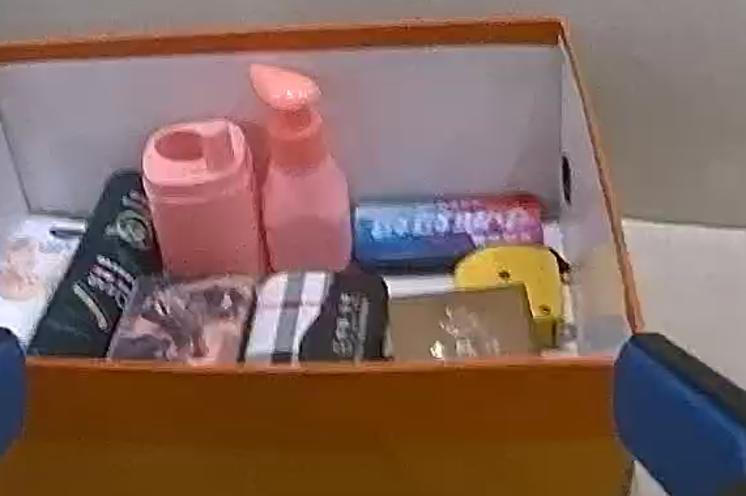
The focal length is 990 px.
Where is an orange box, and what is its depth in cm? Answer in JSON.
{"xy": [289, 457], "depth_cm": 30.0}
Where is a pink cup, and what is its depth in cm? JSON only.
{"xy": [204, 196], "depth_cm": 44.1}
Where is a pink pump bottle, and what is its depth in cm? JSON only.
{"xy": [305, 189], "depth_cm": 45.5}
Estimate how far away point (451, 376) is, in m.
0.27
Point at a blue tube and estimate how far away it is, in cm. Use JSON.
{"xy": [446, 229], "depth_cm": 47.8}
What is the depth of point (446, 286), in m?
0.46
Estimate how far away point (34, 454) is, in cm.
31.7
